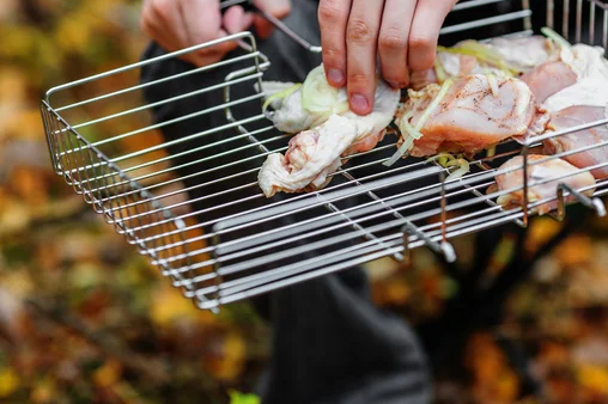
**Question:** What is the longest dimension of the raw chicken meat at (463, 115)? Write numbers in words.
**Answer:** Eight centimetres

